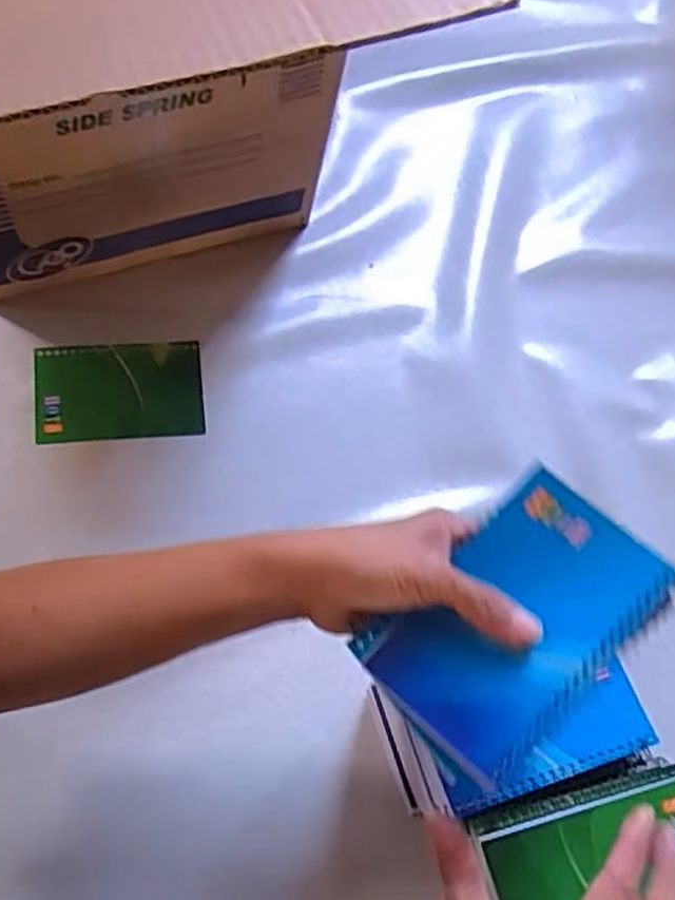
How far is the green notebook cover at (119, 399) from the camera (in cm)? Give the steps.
Edge pixels: (34, 396), (202, 387)
True size ~ 13.1 cm
Size in pixels = sqrt((202 - 34)**2 + (396 - 387)**2) = 168 px
Focal length ~ 740 px
Distance from the camera = focal length * true size / size in pixels = 740 * 13.1 / 168 = 57.7 cm
